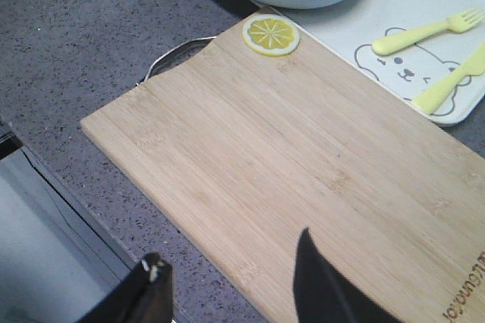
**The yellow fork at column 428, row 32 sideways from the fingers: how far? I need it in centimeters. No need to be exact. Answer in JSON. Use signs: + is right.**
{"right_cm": 22}

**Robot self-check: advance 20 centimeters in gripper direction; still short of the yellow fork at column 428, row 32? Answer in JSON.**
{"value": true}

